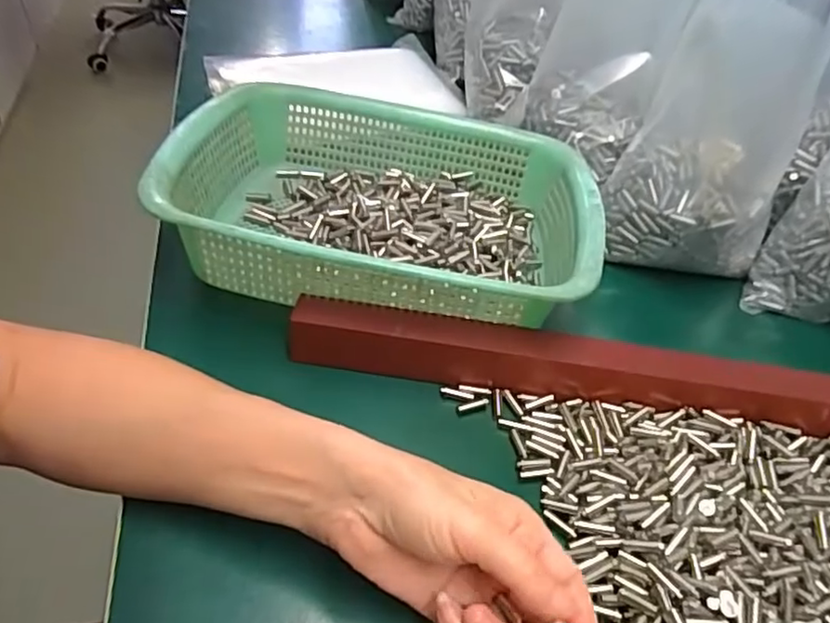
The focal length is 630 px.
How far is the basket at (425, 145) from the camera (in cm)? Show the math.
Edge pixels: (143, 171), (604, 256)
Physical size ≈ 35.4 cm
Size in pixels = √((604 - 143)² + (256 - 171)²) = 469 px
Distance from the camera = focal length × physical size / size in pixels = 630 × 35.4 / 469 = 47.6 cm
